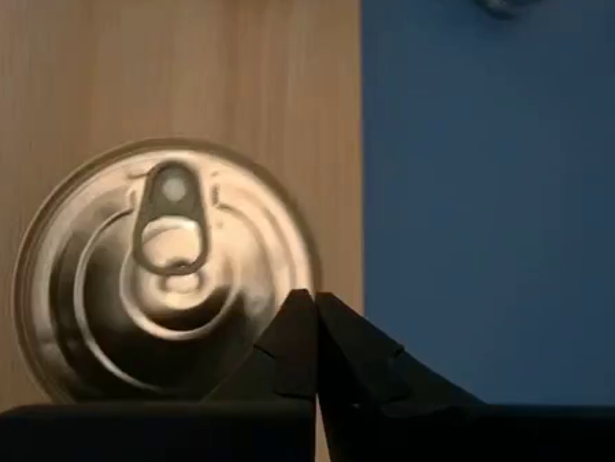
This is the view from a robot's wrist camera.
farther of the point at 419,325 and the point at 99,224: point at 419,325
the point at 369,29 z distance from camera (cm): 29.1
depth to the point at 614,63 (cm): 40.2
proximity winner the point at 422,189 vs the point at 4,369: point at 4,369
distance from camera to the point at 519,15 (cm): 35.4
distance between the point at 519,15 and the point at 422,189 (cm): 17.6
line length the point at 614,63 to the point at 369,29 (cm): 25.2
